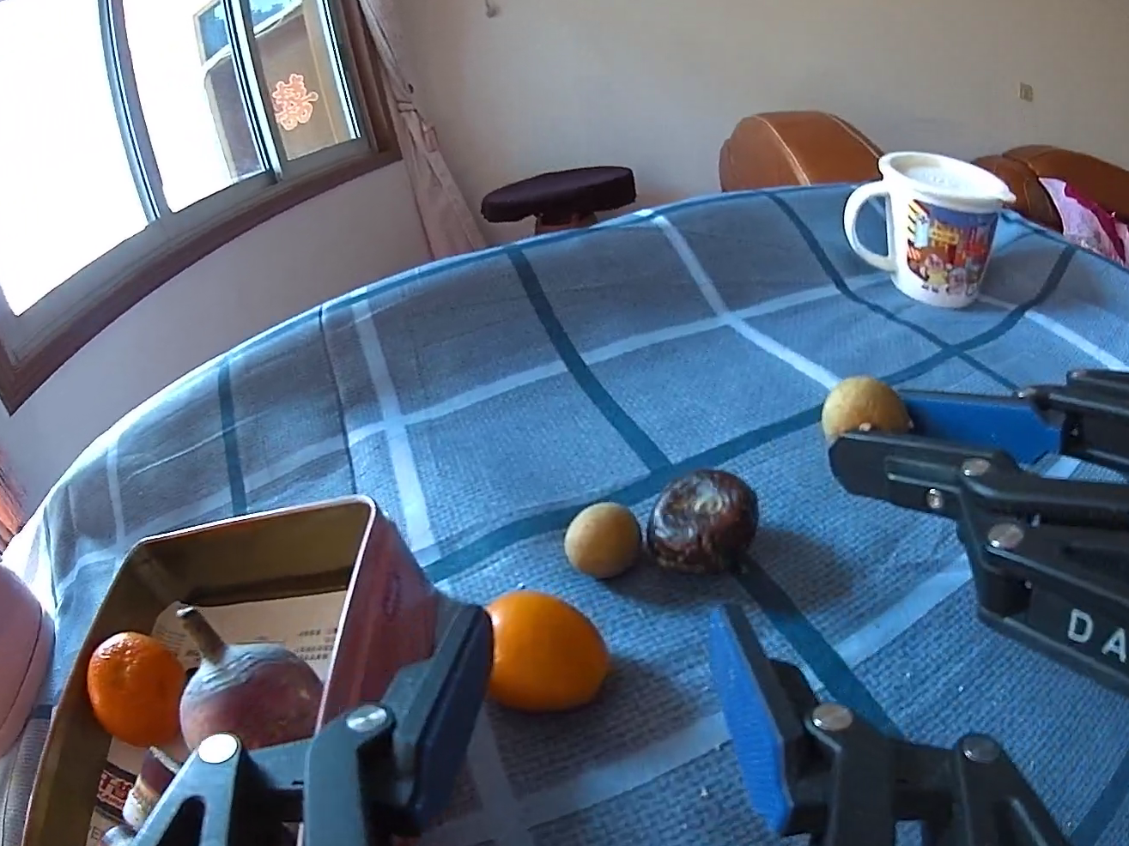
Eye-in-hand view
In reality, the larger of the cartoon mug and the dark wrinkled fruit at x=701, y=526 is the cartoon mug.
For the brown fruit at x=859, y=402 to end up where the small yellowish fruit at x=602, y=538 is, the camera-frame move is 7.3 centimeters left, 4.1 centimeters down and 4.0 centimeters forward.
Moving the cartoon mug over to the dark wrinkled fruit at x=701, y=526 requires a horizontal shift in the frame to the left.
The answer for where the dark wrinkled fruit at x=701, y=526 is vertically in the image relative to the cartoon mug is down.
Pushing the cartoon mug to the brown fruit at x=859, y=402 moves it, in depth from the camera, closer
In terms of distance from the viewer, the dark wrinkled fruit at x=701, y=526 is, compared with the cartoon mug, closer.
